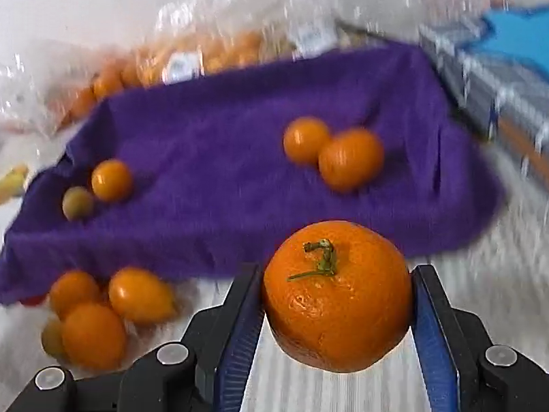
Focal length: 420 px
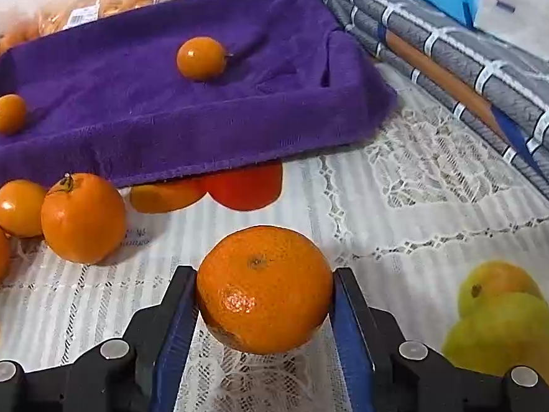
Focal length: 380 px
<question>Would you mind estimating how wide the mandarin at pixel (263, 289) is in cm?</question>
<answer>4 cm</answer>
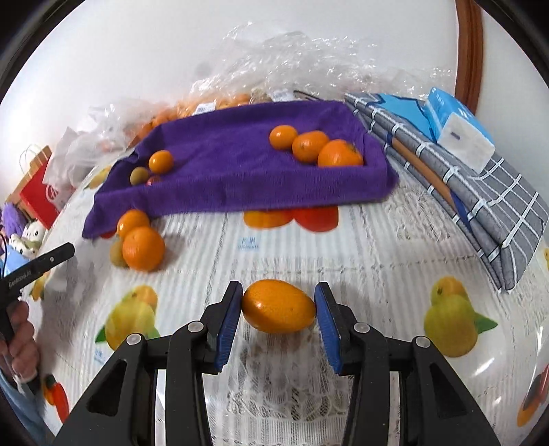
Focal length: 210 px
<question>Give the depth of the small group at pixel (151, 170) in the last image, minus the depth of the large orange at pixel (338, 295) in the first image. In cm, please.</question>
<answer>13 cm</answer>
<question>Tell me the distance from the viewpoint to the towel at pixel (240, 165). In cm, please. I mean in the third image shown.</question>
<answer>23 cm</answer>
